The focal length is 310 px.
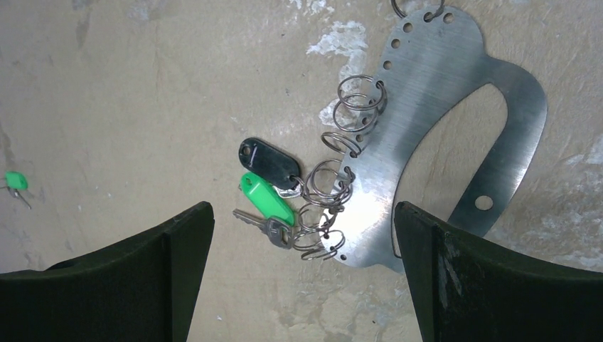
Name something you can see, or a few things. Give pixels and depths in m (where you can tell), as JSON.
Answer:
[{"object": "keyring", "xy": [455, 92]}, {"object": "key", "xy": [278, 231], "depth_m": 0.215}, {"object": "black tag", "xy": [269, 160], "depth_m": 0.200}]

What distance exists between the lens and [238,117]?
0.677ft

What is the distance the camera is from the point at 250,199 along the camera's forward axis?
0.22 metres

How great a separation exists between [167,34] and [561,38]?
224mm

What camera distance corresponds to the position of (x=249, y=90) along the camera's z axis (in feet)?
0.64

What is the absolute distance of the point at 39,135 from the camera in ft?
1.12

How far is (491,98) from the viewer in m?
0.14

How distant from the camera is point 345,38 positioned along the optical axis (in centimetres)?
16.0

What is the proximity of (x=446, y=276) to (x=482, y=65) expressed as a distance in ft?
0.32

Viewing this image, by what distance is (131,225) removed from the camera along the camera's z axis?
0.31 meters

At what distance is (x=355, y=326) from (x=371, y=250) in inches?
2.49

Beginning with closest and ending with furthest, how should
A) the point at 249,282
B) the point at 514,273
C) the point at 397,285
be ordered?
the point at 514,273 → the point at 397,285 → the point at 249,282

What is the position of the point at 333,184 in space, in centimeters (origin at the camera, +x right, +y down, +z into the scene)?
(1.6, 0.5, 18.8)

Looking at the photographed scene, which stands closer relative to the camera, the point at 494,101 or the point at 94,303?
the point at 94,303

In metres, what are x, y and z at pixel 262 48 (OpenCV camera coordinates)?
(-0.027, -0.076, 0.184)

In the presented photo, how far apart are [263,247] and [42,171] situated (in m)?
0.32

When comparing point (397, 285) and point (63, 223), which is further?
point (63, 223)

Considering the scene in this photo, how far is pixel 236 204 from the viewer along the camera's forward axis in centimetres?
23.1
